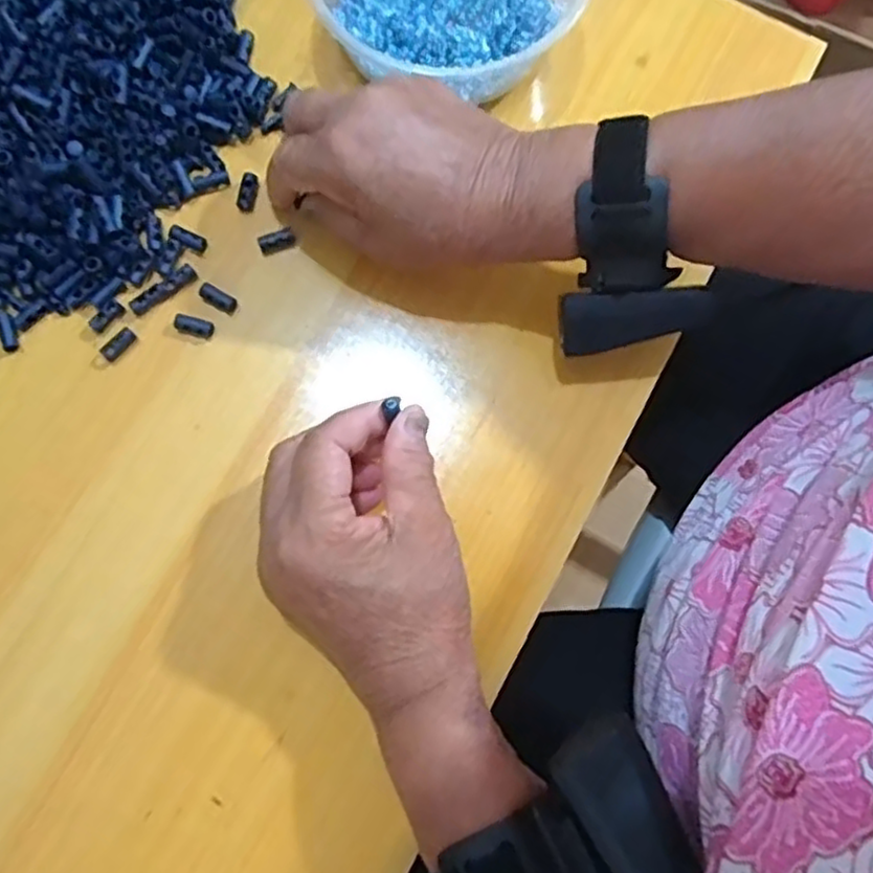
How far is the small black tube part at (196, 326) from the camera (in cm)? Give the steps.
Opposite edges: (173, 321), (214, 332)
Actual size ≈ 2.1 cm
Size in the image = √((214 − 173)² + (332 − 321)²) = 42 px
Focal length ≈ 740 px
Depth = focal length × actual size ÷ size in the image = 740 × 2.1 ÷ 42 = 37.0 cm
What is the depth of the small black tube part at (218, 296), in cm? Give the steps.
Opposite edges: (199, 288), (236, 310)
Actual size ≈ 2.2 cm
Size in the image = √((236 − 199)² + (310 − 288)²) = 43 px
Depth = focal length × actual size ÷ size in the image = 740 × 2.2 ÷ 43 = 37.9 cm
